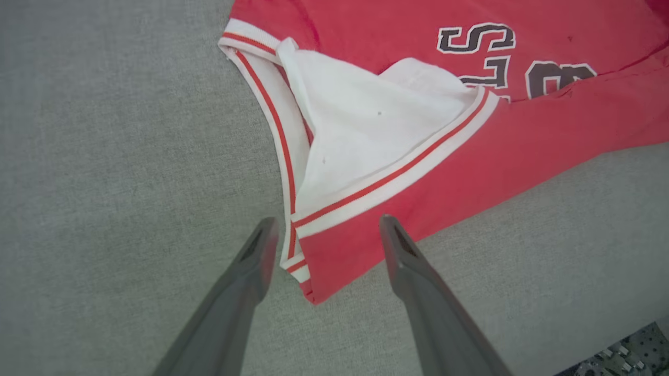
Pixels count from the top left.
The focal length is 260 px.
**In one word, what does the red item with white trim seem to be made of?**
Fabric

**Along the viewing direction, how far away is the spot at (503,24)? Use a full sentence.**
The camera is separated from the spot at (503,24) by 20.7 centimeters.

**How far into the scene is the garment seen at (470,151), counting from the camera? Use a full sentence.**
Looking through the camera, the garment seen at (470,151) is about 16.8 centimeters away.

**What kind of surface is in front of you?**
A plain grey surface

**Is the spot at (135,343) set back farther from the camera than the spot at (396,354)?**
no

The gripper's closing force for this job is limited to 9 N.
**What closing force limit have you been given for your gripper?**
The closing force limit is 9 N.

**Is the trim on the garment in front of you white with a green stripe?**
No, the stripe on the white trim is red.

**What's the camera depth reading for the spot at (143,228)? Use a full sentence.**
The spot at (143,228) lies at roughly 15.4 centimeters from the camera.

